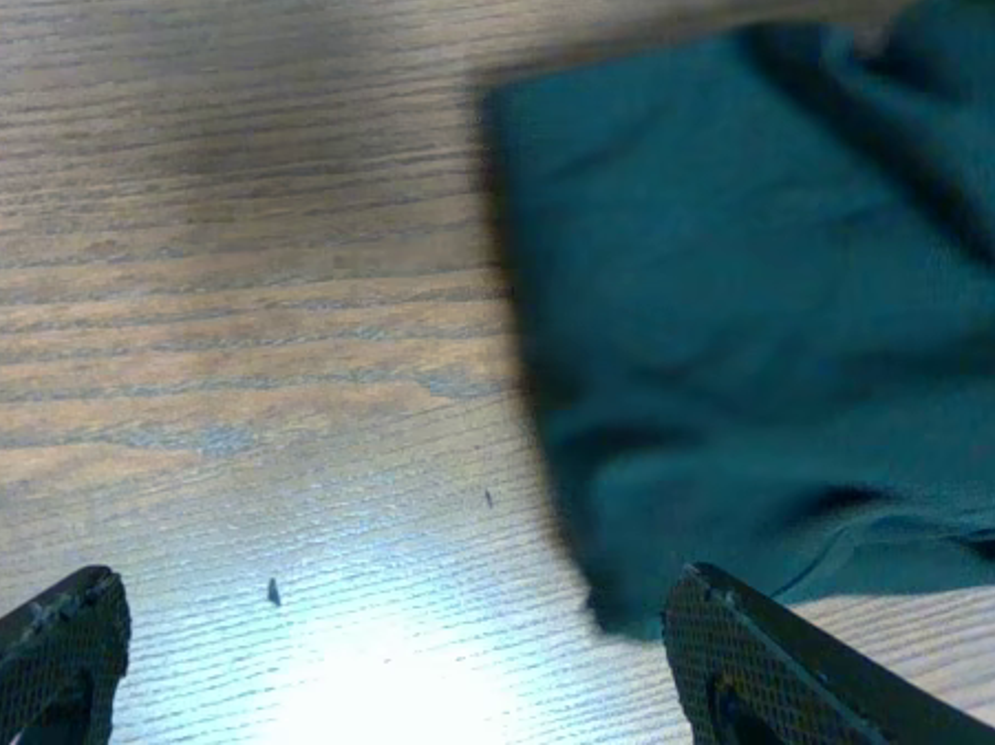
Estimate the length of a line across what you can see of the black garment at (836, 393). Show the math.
Actual size ≈ 21.9 cm
Edge pixels: (792, 27), (860, 592)
Size in the image = √((860 − 792)² + (592 − 27)²) = 569 px
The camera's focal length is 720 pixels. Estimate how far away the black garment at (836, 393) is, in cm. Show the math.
Distance from the camera = focal length × actual size / size in the image = 720 × 21.9 / 569 = 27.7 cm
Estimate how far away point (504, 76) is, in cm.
27.3
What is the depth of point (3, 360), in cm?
23.8
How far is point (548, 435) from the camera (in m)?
0.259
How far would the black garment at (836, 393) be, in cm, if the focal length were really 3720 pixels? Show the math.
Distance from the camera = focal length × actual size / size in the image = 3720 × 21.9 / 569 = 143.2 cm
